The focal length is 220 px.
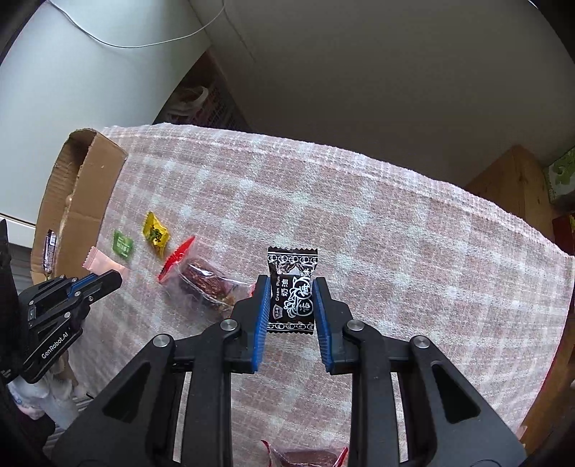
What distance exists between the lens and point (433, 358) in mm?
54

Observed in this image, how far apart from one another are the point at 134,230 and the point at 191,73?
647 mm

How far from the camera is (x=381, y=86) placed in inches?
17.87

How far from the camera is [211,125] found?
26.80 inches

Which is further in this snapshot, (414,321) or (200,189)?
(200,189)

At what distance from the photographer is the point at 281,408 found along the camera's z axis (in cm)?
14.3

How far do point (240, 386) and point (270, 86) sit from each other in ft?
2.412

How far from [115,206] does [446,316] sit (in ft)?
1.219

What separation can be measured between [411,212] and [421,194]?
0.019 metres

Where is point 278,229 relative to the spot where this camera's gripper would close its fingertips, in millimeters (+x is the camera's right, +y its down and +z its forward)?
(-9, -35, 46)

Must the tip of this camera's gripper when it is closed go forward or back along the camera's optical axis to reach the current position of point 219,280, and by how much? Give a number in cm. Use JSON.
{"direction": "forward", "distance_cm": 3.0}

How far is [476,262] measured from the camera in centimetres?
13.7

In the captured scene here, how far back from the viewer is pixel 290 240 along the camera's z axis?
17.2cm

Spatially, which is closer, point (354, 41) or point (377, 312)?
point (377, 312)

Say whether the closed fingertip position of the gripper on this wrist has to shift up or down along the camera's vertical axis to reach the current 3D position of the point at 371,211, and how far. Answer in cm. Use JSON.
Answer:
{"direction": "up", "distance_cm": 4.9}

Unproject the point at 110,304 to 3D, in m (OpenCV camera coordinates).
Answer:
(-0.215, 0.093, 0.191)

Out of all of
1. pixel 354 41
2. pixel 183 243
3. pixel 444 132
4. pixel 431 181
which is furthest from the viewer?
pixel 444 132

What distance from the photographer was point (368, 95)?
504mm

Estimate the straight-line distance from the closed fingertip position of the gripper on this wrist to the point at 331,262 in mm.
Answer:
47

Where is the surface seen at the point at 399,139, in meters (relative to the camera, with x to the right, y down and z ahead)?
(0.370, -0.291, 0.631)

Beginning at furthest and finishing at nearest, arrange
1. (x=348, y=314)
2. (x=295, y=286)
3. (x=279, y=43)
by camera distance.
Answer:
(x=279, y=43) > (x=295, y=286) > (x=348, y=314)

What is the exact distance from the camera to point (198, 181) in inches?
7.80

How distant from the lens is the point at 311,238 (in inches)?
6.65

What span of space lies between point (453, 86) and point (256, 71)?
0.550 metres

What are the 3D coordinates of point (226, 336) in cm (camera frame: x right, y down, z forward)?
(-2.3, 3.9, 7.1)

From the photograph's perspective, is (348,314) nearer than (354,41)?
Yes

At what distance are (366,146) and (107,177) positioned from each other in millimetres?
782
